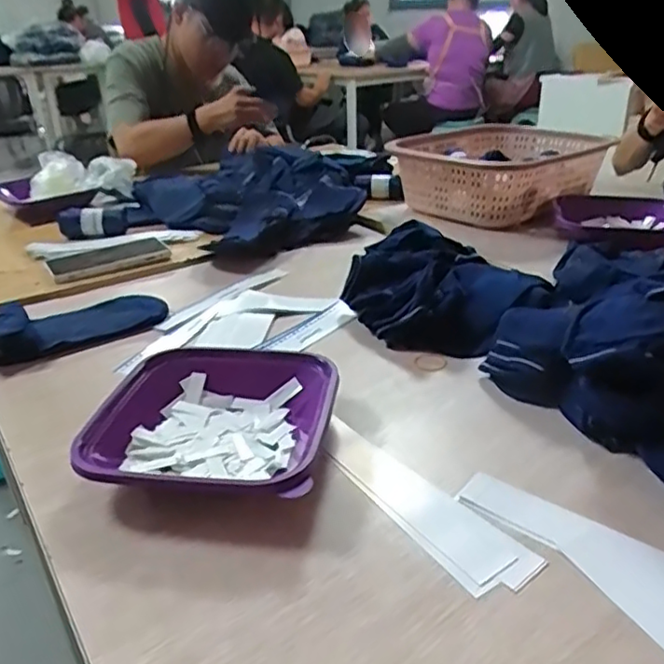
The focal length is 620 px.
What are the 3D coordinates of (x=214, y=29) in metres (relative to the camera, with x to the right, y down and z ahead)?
(-0.280, -0.725, 1.489)

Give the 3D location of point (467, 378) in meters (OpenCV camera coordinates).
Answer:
(0.132, 0.045, 0.605)

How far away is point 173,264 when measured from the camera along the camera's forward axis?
92.2cm

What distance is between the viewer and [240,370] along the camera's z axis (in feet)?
1.89

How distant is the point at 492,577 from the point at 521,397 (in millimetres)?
213

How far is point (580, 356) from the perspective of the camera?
0.49 meters

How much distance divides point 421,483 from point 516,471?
0.08 meters

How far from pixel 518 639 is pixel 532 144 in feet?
3.46

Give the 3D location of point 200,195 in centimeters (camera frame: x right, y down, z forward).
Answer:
(-23.1, -23.9, 108.8)

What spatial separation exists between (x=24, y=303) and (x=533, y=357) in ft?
2.14

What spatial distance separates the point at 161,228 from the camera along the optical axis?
105.9 cm

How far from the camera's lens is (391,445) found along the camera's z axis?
20.35 inches

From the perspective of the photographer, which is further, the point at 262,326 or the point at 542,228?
the point at 542,228

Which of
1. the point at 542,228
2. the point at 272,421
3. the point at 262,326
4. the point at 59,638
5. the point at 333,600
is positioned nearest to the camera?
the point at 333,600

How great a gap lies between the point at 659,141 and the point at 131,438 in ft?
3.89

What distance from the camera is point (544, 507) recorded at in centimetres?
44.5

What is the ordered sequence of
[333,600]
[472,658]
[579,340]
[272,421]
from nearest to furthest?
1. [472,658]
2. [333,600]
3. [579,340]
4. [272,421]

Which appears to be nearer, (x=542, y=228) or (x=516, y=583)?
(x=516, y=583)

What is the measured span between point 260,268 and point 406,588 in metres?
0.59

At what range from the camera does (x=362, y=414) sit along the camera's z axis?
0.56 m

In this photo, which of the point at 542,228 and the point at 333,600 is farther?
the point at 542,228

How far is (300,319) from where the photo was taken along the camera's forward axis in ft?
2.38

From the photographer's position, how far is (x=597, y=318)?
497mm
